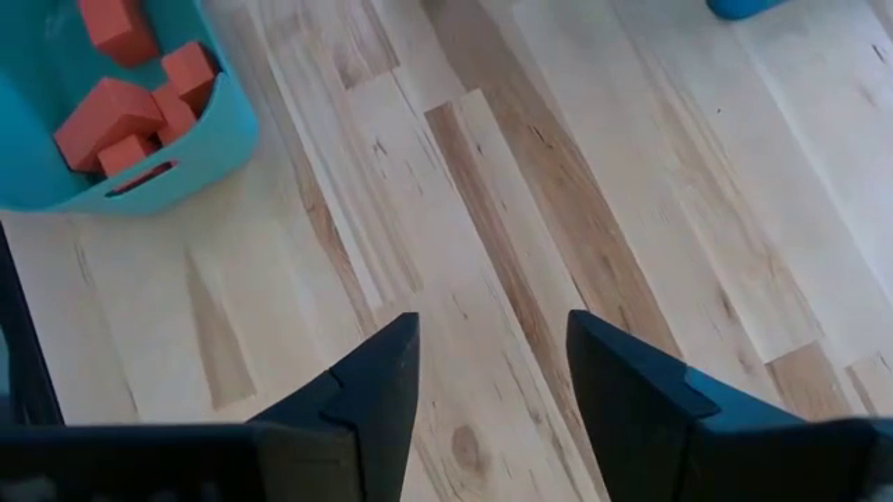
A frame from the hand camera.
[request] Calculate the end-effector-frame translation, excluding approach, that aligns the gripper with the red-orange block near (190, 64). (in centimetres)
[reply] 18.9 centimetres to the left and 6.8 centimetres up.
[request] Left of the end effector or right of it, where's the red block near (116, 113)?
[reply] Left.
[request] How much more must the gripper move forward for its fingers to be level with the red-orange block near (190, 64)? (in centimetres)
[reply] Roughly 23.0 centimetres.
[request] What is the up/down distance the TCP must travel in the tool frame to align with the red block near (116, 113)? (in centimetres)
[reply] 3.8 centimetres up.
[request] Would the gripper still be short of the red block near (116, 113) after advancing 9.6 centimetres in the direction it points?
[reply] Yep.
